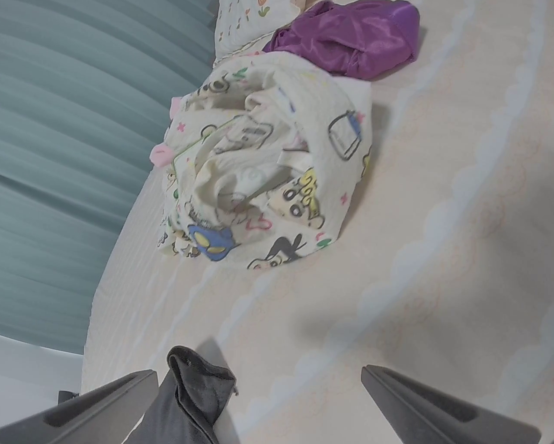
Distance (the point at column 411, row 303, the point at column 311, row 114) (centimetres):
11.2
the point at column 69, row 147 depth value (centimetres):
101.2
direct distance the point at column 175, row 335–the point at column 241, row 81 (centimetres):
27.9
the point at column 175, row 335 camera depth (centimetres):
24.1
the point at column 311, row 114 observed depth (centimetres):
12.0
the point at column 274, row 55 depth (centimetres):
19.4
